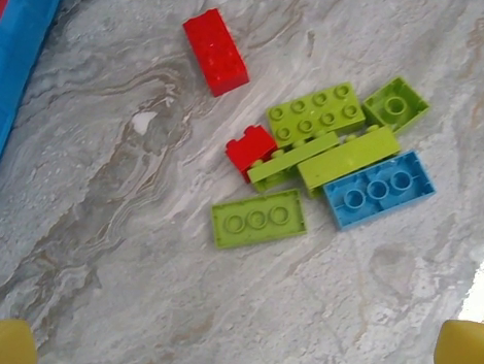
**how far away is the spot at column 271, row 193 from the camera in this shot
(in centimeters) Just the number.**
28.4

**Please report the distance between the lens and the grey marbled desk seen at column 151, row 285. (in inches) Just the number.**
11.6

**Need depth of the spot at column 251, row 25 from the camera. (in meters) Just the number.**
0.339

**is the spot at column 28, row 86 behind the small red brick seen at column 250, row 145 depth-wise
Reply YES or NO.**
YES.

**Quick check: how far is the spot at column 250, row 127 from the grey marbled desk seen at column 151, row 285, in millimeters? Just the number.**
135

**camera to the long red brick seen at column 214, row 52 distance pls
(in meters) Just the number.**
0.315

